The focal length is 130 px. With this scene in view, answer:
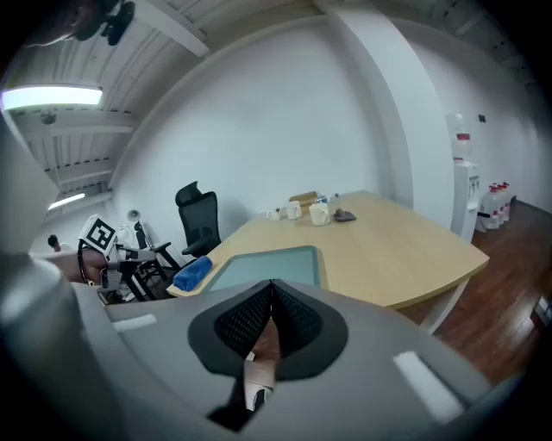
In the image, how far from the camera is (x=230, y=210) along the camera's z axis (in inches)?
51.31

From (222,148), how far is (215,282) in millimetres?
1214

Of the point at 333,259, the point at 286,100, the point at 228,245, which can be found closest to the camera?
the point at 333,259

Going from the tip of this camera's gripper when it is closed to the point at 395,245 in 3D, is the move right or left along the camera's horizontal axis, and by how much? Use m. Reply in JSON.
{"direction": "right", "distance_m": 0.350}

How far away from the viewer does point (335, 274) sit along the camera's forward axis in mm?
288

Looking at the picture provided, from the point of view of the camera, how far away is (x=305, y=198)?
1045 millimetres

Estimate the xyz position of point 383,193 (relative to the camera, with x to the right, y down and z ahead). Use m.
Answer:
(0.939, -0.214, 0.932)

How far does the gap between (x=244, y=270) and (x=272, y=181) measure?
0.89 metres

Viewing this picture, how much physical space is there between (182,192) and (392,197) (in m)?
1.88

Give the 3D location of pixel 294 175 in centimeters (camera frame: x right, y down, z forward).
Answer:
(16.2, -36.7, 107.5)

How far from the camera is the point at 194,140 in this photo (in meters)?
1.16

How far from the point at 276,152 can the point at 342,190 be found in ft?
2.15

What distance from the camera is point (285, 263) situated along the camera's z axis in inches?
15.40

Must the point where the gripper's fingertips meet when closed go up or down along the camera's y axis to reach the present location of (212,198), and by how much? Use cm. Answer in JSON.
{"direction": "up", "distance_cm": 20.8}

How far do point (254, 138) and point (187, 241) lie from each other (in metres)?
1.14

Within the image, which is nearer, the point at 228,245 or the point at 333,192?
the point at 228,245

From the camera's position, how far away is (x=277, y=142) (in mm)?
1018

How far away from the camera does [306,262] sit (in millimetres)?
367

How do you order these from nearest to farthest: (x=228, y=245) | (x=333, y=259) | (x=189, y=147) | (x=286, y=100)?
(x=333, y=259) → (x=228, y=245) → (x=286, y=100) → (x=189, y=147)

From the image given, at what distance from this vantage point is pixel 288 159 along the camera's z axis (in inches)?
41.16

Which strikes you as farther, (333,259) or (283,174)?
(283,174)

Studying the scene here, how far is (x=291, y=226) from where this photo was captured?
68.7 centimetres

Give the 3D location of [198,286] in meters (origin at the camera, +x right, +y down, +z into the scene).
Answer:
(-0.258, 0.231, 0.369)

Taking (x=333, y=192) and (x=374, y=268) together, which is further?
(x=333, y=192)

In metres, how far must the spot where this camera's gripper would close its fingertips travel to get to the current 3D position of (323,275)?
0.25

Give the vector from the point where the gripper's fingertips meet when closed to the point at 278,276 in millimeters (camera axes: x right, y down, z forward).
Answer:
(14, 109, 236)

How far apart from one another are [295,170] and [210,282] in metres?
1.00
